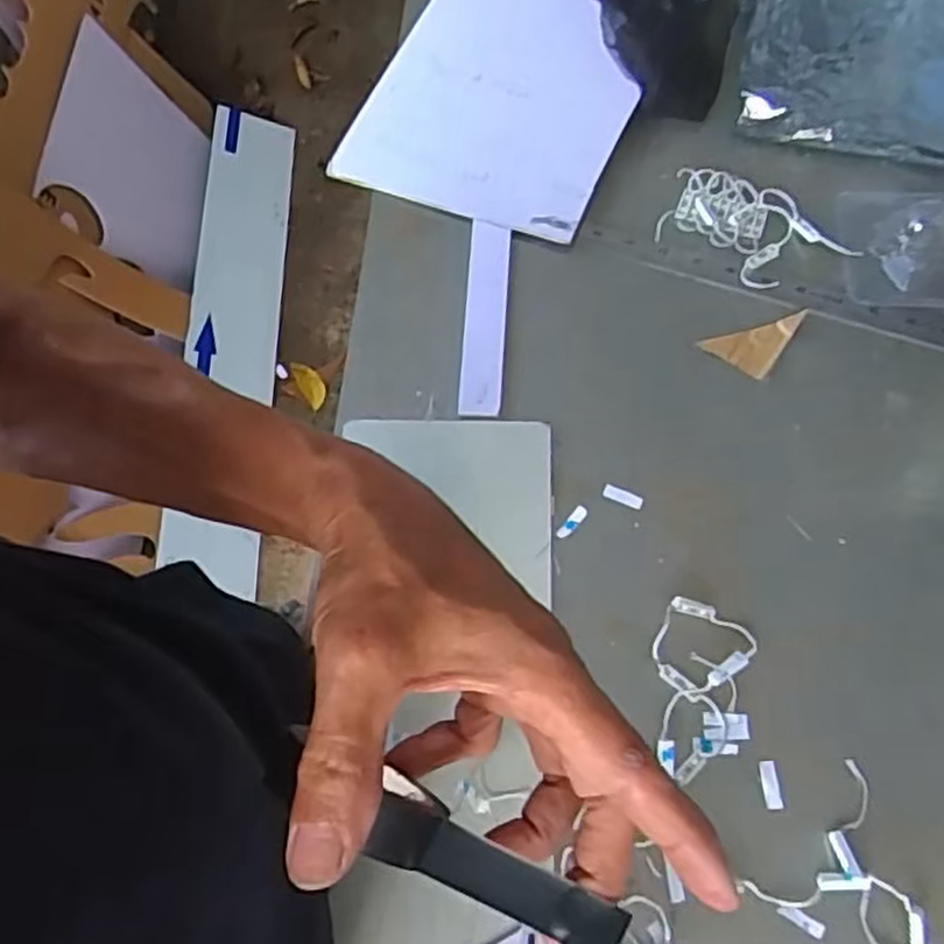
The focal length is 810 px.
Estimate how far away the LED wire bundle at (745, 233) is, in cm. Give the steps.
Edges: (681, 168), (860, 257)
Real size ≈ 14.5 cm
Size in the image = √((860 − 681)² + (257 − 168)²) = 200 px
Distance from the camera = focal length × real size / size in the image = 810 × 14.5 / 200 = 58.7 cm
